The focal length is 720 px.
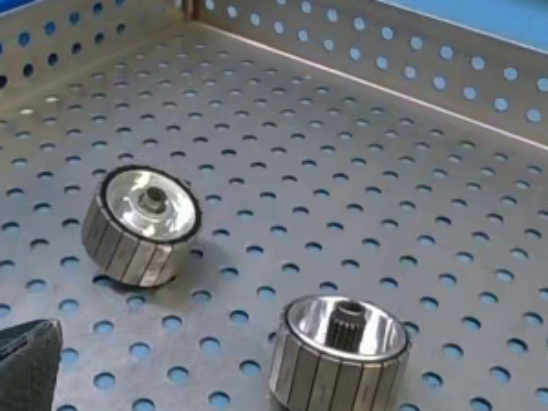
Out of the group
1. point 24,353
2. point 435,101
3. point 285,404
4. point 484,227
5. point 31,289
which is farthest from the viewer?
point 435,101

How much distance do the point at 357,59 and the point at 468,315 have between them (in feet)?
0.544

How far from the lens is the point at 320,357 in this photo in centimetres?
18.3

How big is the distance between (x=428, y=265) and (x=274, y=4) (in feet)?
0.585

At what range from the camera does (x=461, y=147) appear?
1.071ft

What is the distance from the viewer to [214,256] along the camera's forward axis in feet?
0.831

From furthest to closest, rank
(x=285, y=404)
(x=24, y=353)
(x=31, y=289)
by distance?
1. (x=31, y=289)
2. (x=285, y=404)
3. (x=24, y=353)

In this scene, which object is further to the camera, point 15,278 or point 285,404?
point 15,278

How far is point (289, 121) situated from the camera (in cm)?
33.0

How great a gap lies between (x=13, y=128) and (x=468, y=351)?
20.3cm

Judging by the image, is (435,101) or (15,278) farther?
(435,101)

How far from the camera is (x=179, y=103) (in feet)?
1.098

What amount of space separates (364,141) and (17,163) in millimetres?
147

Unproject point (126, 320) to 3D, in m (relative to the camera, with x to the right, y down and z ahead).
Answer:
(-0.047, 0.037, 0.225)

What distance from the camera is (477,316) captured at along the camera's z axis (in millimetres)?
240

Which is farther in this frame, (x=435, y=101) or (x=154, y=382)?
(x=435, y=101)

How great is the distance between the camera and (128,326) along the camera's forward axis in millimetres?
223

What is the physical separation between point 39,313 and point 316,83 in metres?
0.193

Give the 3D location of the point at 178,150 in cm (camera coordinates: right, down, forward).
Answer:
(-4.0, -2.2, 30.3)

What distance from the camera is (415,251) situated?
26.6 centimetres

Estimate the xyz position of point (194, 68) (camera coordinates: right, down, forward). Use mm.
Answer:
(-40, -66, 363)

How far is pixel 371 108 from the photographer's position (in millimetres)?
348
